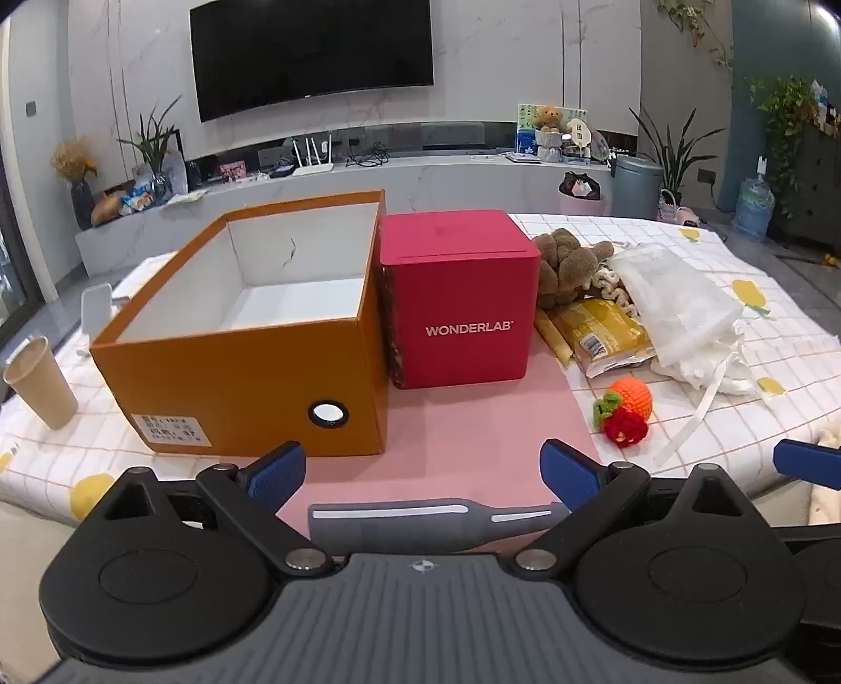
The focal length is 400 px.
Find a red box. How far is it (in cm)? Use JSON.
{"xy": [460, 274], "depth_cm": 29.4}
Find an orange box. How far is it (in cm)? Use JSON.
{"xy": [249, 345], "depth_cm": 23.1}
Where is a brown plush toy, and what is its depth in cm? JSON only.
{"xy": [567, 264], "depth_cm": 34.8}
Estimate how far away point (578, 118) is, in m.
1.680
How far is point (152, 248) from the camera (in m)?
1.770
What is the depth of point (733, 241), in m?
1.772
